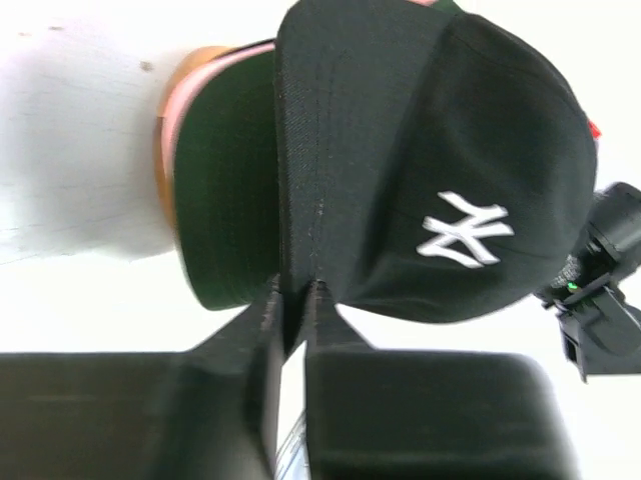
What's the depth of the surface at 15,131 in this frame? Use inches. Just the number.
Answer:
6.4
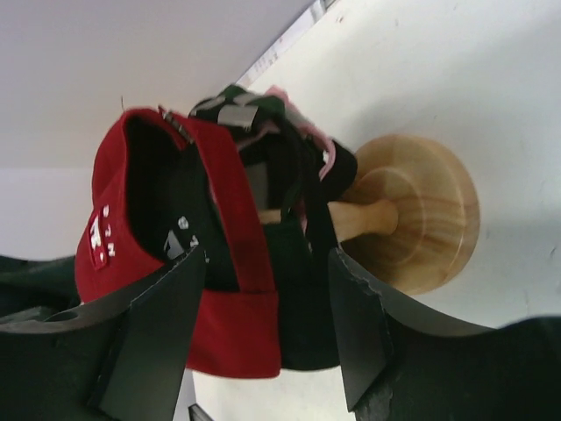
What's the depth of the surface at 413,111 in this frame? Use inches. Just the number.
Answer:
12.6
